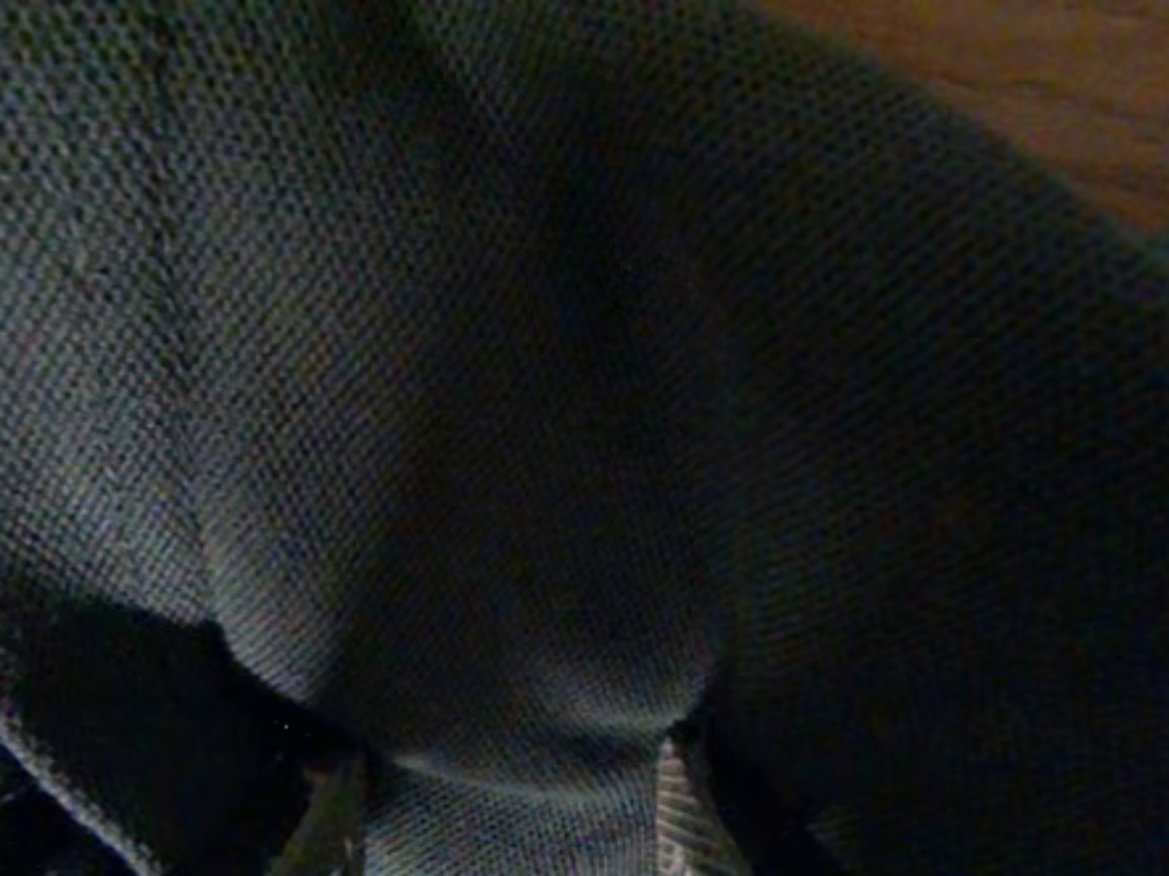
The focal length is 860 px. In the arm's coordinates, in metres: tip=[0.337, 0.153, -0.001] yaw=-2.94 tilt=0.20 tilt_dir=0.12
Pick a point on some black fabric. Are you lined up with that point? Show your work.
Black fabric: pixel (476, 386)
Going straight down, the gripper lands at: (515, 785)
Gap right in the image ≈ -0.002 m
Gap up in the image ≈ 0.048 m
Image right, in the arm's axes = (cos(yaw), sin(yaw)) = (cos(-2.94), sin(-2.94)) = (-0.980, -0.200)
Image up, in the arm's axes = (-sin(yaw), cos(yaw)) = (0.200, -0.980)
Move = gap right · image right + gap up · image up = -0.002 · (-0.980, -0.200) + 0.048 · (0.200, -0.980) = (0.012, -0.047) m
Target = tip + move = (0.337, 0.153) + (0.012, -0.047) = (0.349, 0.106) m
Distance to move = √(0.012² + (-0.047)²) = 0.049 m
Lined up (within 0.02 m)? 0.049 ≥ 0.02, so no
